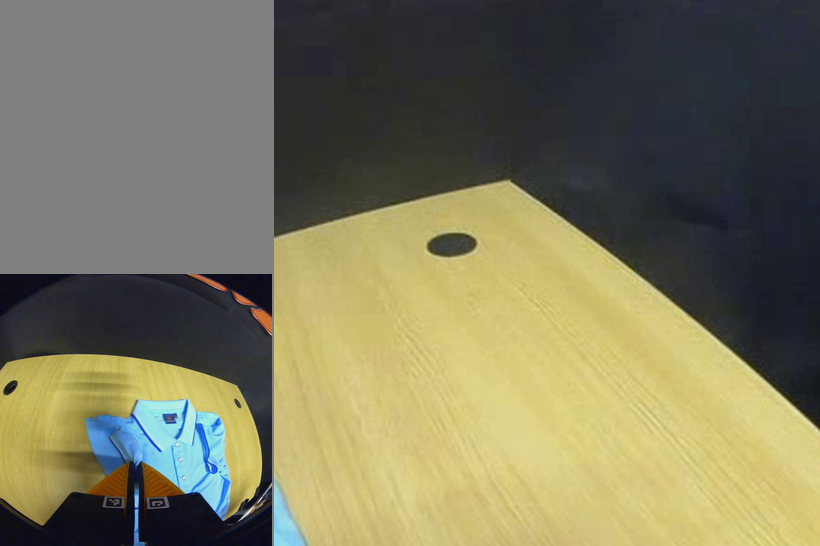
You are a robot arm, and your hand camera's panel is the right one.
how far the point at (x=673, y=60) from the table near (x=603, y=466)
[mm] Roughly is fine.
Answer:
564mm
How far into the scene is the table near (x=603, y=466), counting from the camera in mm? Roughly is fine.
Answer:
373mm
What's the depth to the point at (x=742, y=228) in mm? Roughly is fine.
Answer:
767mm
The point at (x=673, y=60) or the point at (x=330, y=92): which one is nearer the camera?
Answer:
The point at (x=330, y=92)
